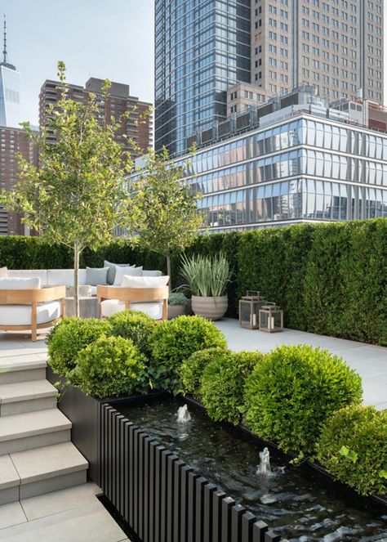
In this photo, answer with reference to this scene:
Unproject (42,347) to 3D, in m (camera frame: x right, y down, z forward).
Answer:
(-1.81, 0.91, 5.43)

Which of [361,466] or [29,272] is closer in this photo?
[361,466]

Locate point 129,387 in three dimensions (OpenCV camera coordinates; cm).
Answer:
(-47, 86, 333)

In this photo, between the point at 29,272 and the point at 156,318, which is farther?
the point at 29,272

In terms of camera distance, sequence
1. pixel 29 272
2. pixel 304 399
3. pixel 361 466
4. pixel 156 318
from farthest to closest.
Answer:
pixel 29 272, pixel 156 318, pixel 304 399, pixel 361 466

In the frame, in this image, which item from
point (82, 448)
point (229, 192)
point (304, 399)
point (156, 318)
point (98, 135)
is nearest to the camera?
point (304, 399)

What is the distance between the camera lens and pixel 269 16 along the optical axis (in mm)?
74125

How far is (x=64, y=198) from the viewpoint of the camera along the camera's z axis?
17.9 feet

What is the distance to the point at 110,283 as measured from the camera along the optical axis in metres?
10.7

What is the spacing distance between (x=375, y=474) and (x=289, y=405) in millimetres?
550

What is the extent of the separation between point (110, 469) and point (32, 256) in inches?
375

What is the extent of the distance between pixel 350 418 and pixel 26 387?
113 inches

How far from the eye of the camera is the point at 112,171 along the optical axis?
5.64 metres

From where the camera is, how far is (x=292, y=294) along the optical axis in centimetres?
773

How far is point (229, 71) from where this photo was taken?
73.6 m

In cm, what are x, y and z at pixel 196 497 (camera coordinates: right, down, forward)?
(1, 93, 186)

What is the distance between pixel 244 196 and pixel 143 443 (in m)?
46.4

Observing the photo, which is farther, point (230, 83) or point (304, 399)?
point (230, 83)

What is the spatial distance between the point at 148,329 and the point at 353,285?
12.5 ft

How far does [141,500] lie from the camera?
7.75 feet

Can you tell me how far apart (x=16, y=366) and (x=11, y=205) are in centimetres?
240

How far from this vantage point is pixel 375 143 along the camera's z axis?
45625mm

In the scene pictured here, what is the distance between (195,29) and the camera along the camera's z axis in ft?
252
